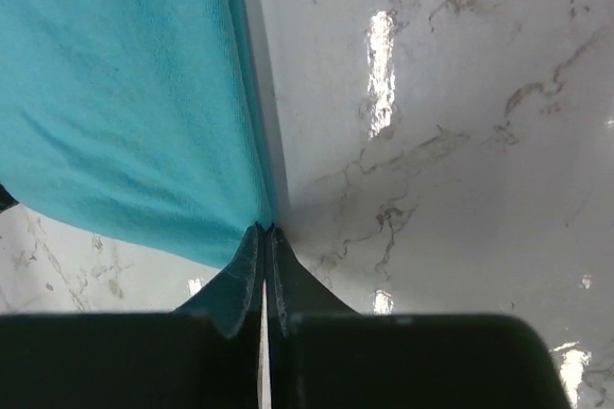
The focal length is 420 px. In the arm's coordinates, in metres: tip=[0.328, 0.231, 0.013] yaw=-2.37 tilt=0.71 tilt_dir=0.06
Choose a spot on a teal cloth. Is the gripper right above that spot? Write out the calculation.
Teal cloth: pixel (96, 82)
Where the gripper would land: (269, 234)
Gap right in the picture: about -0.079 m
Gap up in the picture: about 0.048 m
Picture right, in the arm's axes = (cos(yaw), sin(yaw)) = (cos(-2.37), sin(-2.37)) = (-0.717, -0.697)
Picture up, in the arm's axes = (-sin(yaw), cos(yaw)) = (0.697, -0.717)
Move = gap right * picture right + gap up * picture up = -0.079 * (-0.717, -0.697) + 0.048 * (0.697, -0.717) = (0.090, 0.021) m
Target = tip + move = (0.328, 0.231) + (0.090, 0.021) = (0.418, 0.252) m
Distance to move = sqrt(0.090^2 + 0.021^2) = 0.092 m
Lined up (within 0.02 m)? 0.092 >= 0.02, so no
